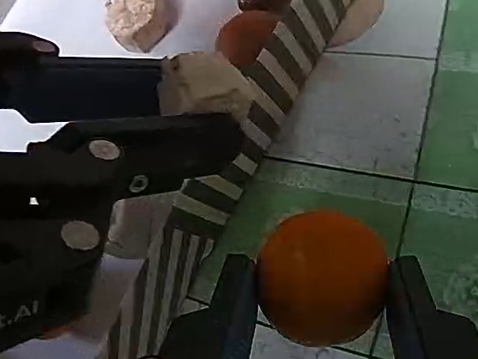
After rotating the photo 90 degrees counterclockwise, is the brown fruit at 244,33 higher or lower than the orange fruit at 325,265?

lower

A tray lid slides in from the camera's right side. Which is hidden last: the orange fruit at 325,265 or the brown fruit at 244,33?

the brown fruit

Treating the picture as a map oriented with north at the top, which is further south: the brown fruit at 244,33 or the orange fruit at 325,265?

the orange fruit

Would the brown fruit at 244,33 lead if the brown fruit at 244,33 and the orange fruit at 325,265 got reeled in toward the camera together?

no

